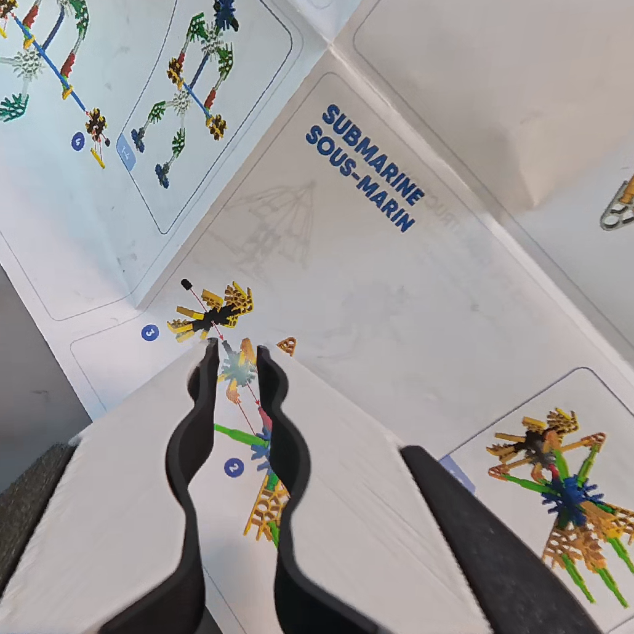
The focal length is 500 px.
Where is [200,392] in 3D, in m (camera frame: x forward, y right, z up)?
(0.110, -0.027, -0.019)

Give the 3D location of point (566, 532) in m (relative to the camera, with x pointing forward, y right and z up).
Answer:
(0.150, 0.073, -0.066)

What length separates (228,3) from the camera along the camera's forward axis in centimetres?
15.4

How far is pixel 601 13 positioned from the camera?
137 mm

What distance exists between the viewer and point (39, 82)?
0.685 ft

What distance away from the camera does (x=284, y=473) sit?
102mm

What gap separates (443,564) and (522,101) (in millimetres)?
119

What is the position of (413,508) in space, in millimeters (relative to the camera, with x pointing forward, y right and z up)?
(82, 16, -33)

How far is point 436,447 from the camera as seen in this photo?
161 mm

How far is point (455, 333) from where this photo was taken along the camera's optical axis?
0.527 ft

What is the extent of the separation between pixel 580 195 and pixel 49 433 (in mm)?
170

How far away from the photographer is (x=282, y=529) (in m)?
0.073

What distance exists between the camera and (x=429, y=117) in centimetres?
14.9

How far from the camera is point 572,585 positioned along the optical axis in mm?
147
